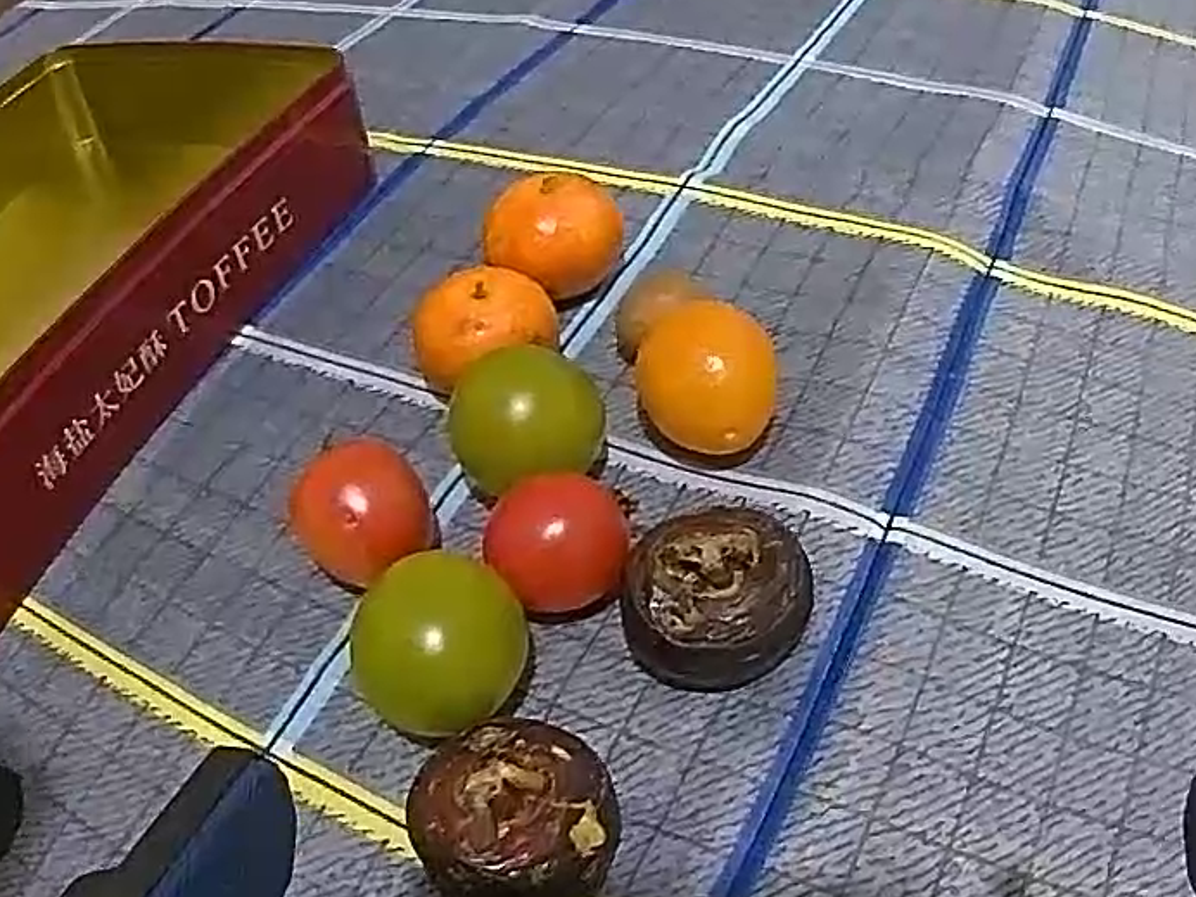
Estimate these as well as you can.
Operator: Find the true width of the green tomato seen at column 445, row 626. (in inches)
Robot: about 1.4 inches
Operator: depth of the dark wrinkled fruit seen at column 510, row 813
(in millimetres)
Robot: about 177 millimetres
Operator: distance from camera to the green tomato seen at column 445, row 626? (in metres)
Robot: about 0.194 metres
